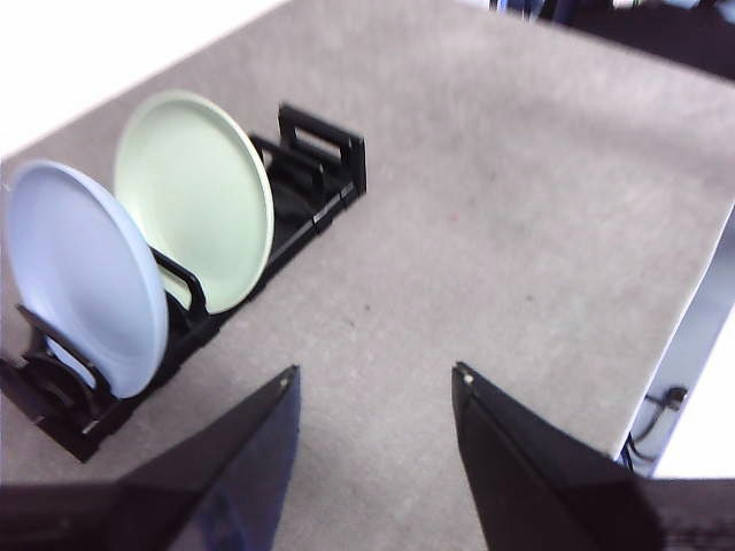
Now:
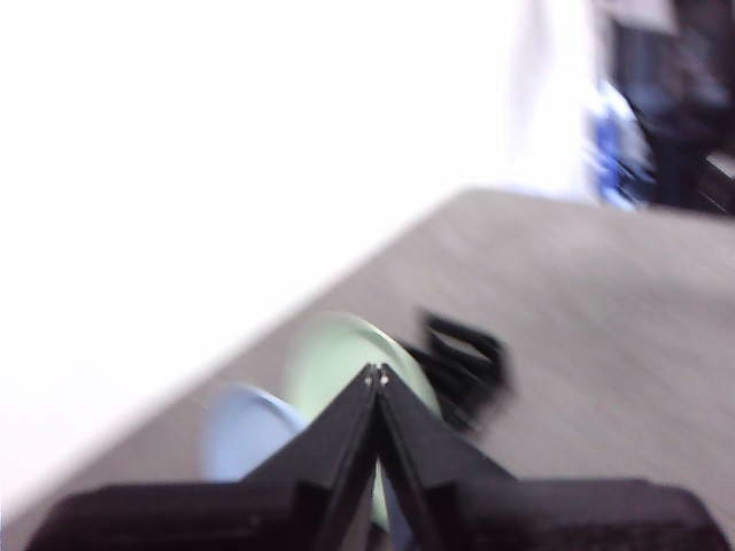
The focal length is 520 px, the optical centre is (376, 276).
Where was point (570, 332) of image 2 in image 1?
[432, 138]
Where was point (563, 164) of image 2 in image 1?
out of view
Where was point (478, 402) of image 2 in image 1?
[327, 199]
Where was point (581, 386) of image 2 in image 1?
[433, 191]
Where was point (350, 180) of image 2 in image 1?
out of view
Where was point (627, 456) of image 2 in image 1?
[462, 256]
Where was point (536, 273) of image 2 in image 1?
[410, 73]
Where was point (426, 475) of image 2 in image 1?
on the gripper
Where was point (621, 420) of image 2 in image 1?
[463, 225]
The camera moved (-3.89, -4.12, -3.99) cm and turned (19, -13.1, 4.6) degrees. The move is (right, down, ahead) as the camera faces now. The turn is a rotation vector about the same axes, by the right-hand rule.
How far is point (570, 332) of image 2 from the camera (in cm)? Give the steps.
Same point in image 1: (432, 138)
Lens distortion: small
With the camera's turn undone = (432, 138) rotated by (-19, 13.1, -4.6) degrees = (550, 303)
Shift in y = 303 - 332 = -29 px
Pixels from centre = 303 - 276 = 27 px
Depth = (focal length · move down - pixels from centre · move ahead) / shift = (520 · (-4.12) - 27 · (-3.99)) / (-29) = (-2142.4 - (-107.73)) / (-29) = -2034.67 / (-29) = 70.2 cm
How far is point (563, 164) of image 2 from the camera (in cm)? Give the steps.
Same point in image 1: out of view, so can't triangulate
Depth by eye ≈ 153.3 cm
